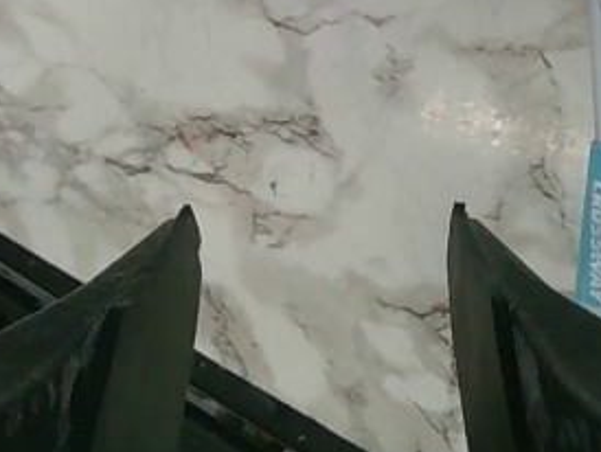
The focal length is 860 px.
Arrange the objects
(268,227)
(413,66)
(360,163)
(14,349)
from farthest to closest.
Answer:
(268,227) > (360,163) > (413,66) > (14,349)

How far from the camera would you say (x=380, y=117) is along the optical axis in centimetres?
28.5

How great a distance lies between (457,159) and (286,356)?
0.381ft

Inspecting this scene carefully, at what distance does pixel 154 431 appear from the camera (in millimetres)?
121

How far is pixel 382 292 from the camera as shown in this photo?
0.304 metres

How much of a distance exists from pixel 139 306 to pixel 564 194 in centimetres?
17.1

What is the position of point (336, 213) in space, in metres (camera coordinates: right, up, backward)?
(0.013, 0.005, -0.308)

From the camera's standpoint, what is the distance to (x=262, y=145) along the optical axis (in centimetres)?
32.4

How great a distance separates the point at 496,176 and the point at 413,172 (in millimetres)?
30

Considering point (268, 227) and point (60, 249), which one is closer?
point (268, 227)

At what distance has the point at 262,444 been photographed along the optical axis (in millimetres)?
371

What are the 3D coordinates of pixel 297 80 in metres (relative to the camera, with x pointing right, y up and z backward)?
(-0.001, 0.052, -0.305)

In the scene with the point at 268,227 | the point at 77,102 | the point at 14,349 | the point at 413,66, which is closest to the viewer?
the point at 14,349

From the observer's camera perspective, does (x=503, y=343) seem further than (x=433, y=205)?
No

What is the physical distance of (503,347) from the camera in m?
0.095

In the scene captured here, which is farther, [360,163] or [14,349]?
[360,163]

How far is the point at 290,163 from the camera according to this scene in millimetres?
317

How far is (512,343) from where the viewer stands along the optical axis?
0.093 m

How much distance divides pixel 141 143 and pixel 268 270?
3.24 inches

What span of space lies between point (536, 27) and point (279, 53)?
101mm

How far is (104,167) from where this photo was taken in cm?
39.0

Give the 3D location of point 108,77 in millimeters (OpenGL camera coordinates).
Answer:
(-83, 64, -373)

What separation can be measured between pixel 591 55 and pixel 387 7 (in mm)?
71
